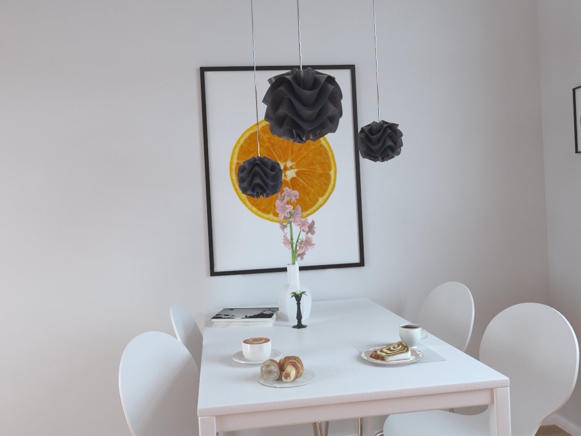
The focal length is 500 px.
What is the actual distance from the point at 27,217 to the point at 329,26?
1791mm

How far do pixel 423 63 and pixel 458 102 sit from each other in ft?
0.92

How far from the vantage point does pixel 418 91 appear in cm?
268

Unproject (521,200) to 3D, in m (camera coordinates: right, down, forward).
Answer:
(1.35, -0.06, 2.75)

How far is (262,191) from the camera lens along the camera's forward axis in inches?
72.6

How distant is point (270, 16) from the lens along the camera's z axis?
102 inches

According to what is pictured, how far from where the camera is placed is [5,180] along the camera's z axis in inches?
95.4

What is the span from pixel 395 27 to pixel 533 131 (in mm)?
950

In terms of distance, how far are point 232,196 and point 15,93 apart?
1159mm

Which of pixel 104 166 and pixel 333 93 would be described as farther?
pixel 104 166

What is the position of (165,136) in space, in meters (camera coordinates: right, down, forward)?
(-0.55, -0.38, 2.52)

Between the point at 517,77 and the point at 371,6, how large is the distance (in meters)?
0.89

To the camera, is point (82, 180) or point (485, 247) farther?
point (485, 247)

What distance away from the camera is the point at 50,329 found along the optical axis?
8.04 ft

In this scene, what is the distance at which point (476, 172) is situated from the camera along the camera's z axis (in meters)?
2.72

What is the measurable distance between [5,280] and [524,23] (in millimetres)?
3006

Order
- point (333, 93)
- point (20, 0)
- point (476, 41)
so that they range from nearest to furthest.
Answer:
point (333, 93)
point (20, 0)
point (476, 41)

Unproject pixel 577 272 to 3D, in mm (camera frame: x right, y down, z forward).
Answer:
(1533, 306, 2549)

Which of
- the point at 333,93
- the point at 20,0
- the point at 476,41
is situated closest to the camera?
the point at 333,93

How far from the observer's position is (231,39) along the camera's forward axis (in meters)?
2.55

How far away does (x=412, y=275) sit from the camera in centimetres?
267

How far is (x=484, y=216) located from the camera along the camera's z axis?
8.94 ft

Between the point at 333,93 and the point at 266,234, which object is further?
the point at 266,234
